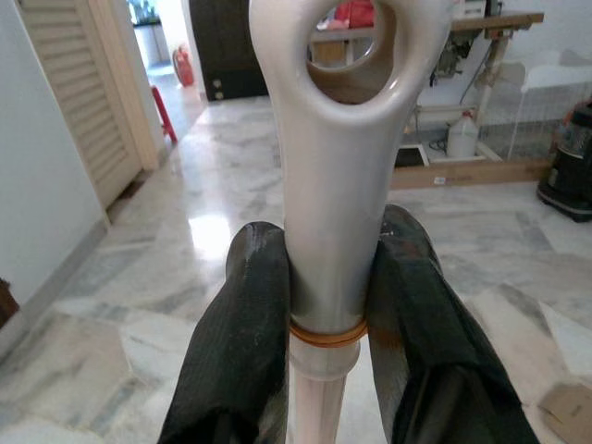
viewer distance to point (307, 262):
3.2 inches
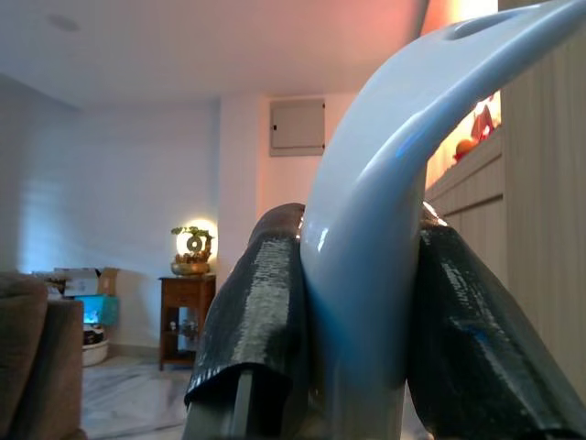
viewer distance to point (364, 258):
2.3 inches
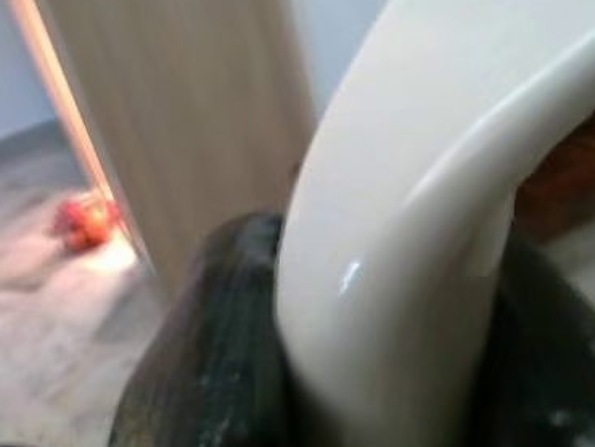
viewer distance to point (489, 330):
2.6 inches
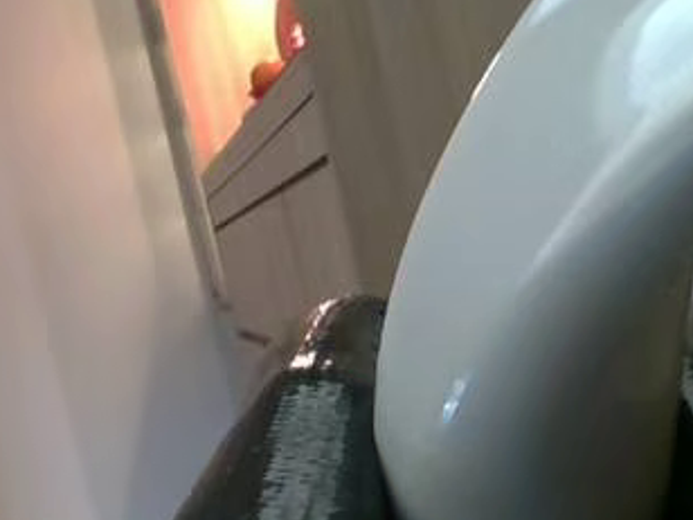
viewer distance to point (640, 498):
2.4 inches
